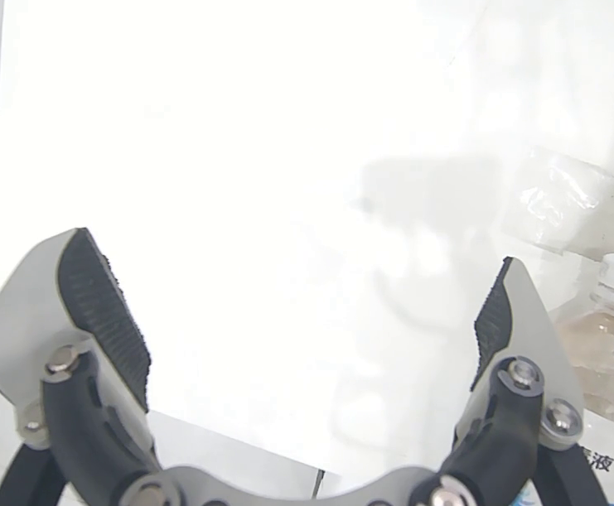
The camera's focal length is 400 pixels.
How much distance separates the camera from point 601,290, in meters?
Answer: 0.187
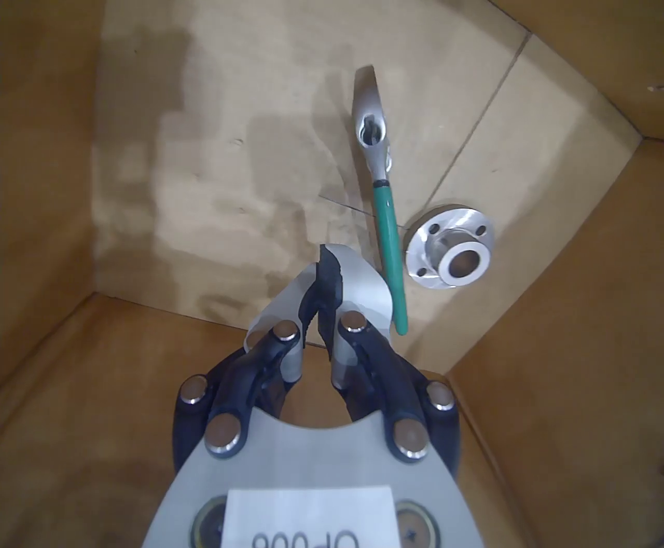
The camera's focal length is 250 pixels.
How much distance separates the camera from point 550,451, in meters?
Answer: 0.132
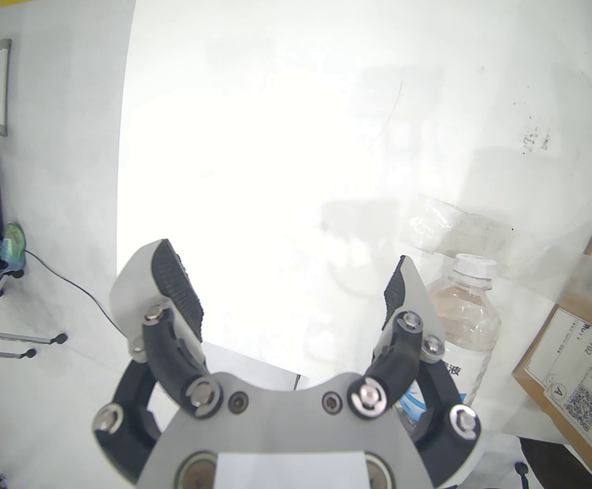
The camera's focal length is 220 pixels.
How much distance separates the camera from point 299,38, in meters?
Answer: 0.187
